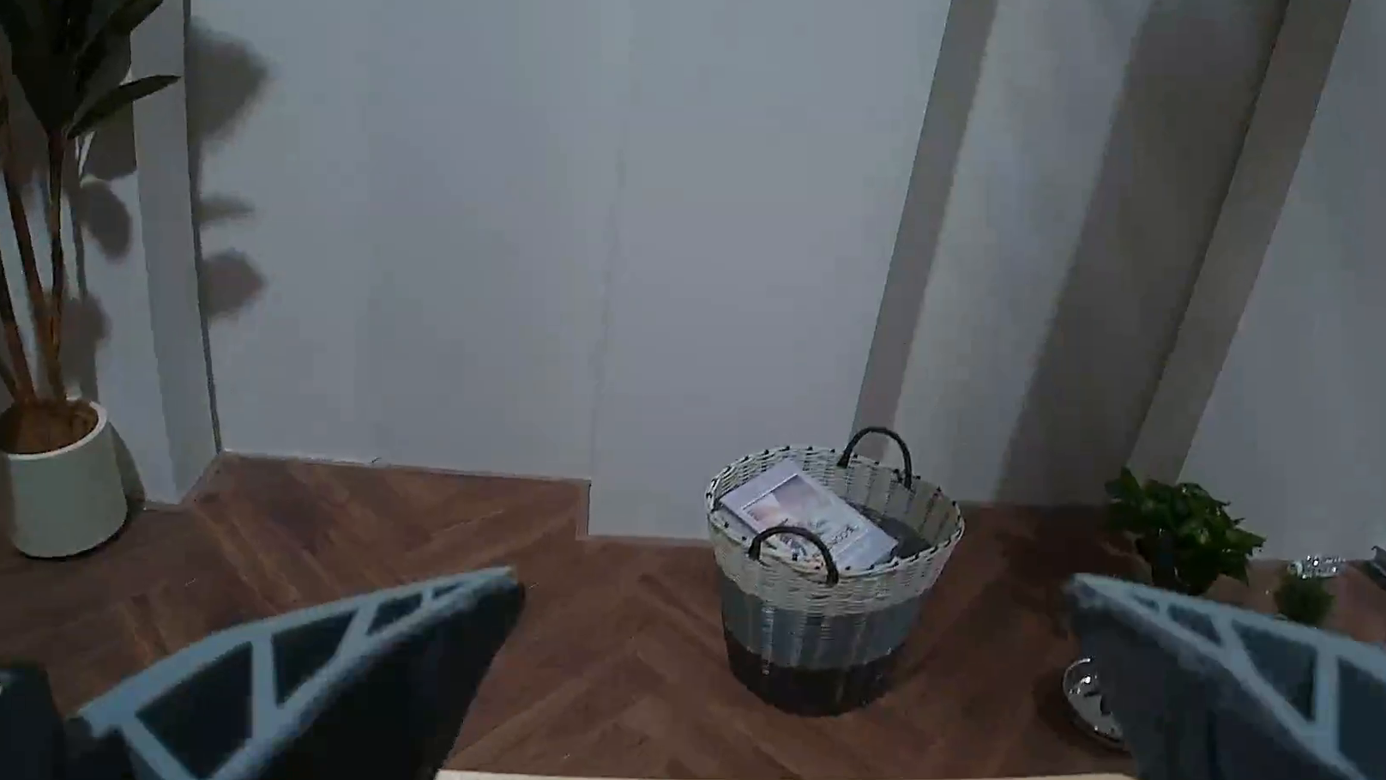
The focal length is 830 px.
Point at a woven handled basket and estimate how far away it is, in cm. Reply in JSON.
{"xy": [810, 633], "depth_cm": 122.7}
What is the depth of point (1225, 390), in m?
1.749
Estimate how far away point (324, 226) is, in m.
1.503
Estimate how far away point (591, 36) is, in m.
1.438
